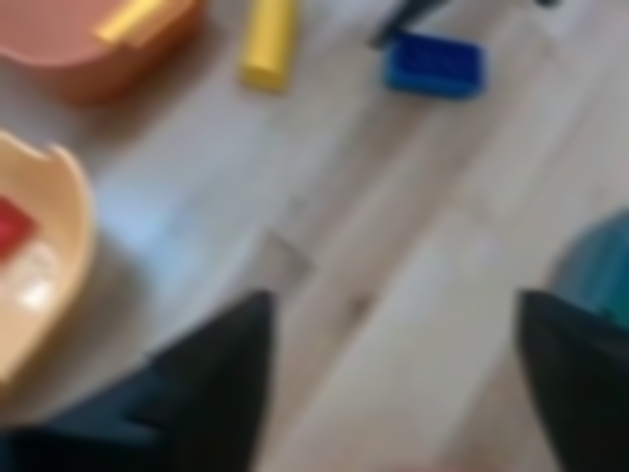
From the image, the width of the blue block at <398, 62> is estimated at 4 cm.
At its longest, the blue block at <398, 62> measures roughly 7 cm.
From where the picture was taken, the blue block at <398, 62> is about 37 cm away.
